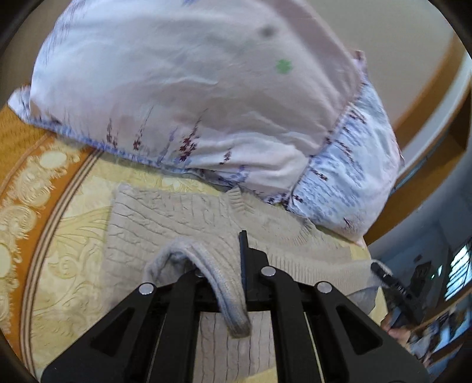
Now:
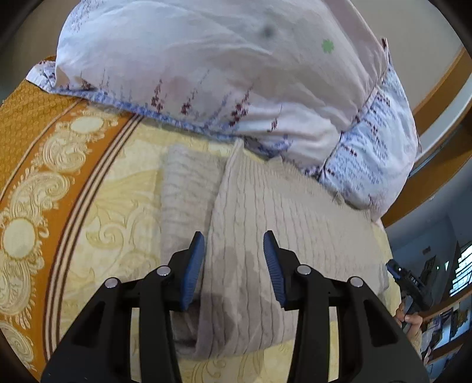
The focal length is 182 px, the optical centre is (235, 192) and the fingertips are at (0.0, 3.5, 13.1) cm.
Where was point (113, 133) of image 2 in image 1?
[74, 169]
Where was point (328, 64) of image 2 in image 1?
[284, 87]
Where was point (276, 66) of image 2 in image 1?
[223, 95]
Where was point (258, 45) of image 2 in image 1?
[201, 75]
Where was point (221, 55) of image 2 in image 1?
[163, 91]
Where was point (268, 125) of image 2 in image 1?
[220, 157]
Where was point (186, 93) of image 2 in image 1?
[134, 131]
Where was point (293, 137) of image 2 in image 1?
[251, 167]
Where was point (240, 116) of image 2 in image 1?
[190, 150]
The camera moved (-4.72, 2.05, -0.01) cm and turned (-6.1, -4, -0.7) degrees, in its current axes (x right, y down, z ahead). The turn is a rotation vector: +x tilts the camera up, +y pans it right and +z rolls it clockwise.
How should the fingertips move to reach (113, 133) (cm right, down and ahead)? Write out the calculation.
Same point in image 1: (74, 169)
Lens distortion: too large to triangulate
Depth ≈ 16.5 cm
Right of the camera ≈ -13.9 cm
Down from the camera ≈ -6.7 cm
Offset = (right, down, depth) − fingertips = (-13.9, -6.7, 16.5) − (0.0, 3.5, 13.1) = (-13.9, -10.2, 3.4) cm
Is that point where the fingertips would close? no
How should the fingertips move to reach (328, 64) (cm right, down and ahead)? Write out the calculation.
Same point in image 1: (284, 87)
Lens distortion: too large to triangulate
Depth ≈ 17.4 cm
Right of the camera ≈ 12.5 cm
Down from the camera ≈ -17.2 cm
Offset = (right, down, depth) − fingertips = (12.5, -17.2, 17.4) − (0.0, 3.5, 13.1) = (12.5, -20.7, 4.3) cm
Is that point where the fingertips would close? no
